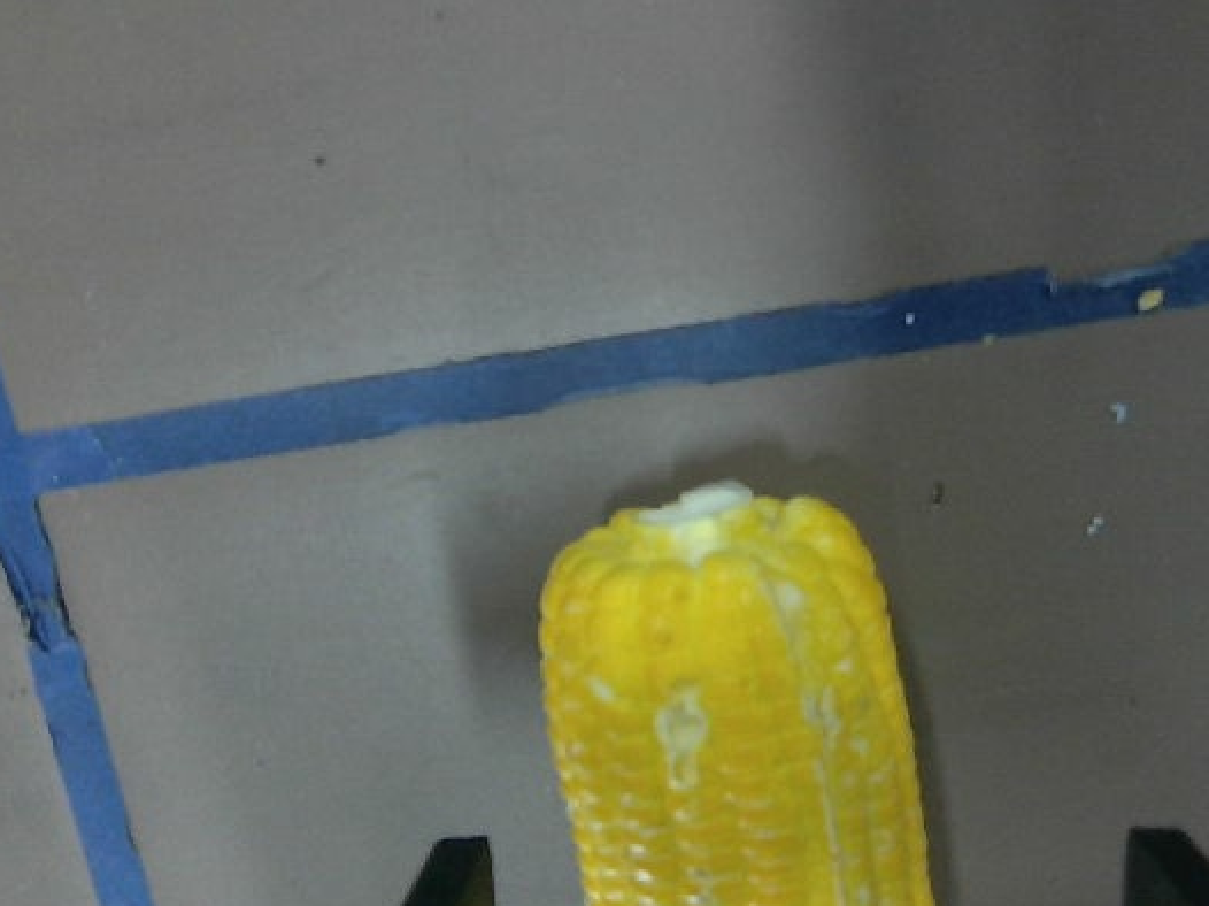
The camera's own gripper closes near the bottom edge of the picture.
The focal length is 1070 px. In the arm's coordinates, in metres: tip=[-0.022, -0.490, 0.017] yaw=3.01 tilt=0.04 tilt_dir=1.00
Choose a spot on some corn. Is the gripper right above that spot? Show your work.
Corn: at (729, 730)
Where the gripper would land: (801, 862)
Offset right in the picture ≈ -0.010 m
Offset up in the picture ≈ 0.030 m
Picture right, in the arm's axes = (cos(yaw), sin(yaw)) = (cos(3.01), sin(3.01)) = (-0.991, 0.131)
Picture up, in the arm's axes = (-sin(yaw), cos(yaw)) = (-0.131, -0.991)
Move = offset right × picture right + offset up × picture up = -0.010 × (-0.991, 0.131) + 0.030 × (-0.131, -0.991) = (0.006, -0.031) m
New position = tip + move = (-0.022, -0.490) + (0.006, -0.031) = (-0.016, -0.521) m
Distance to move = √(0.006² + (-0.031)²) = 0.032 m
Lined up (within 0.02 m)? 0.032 ≥ 0.02, so no
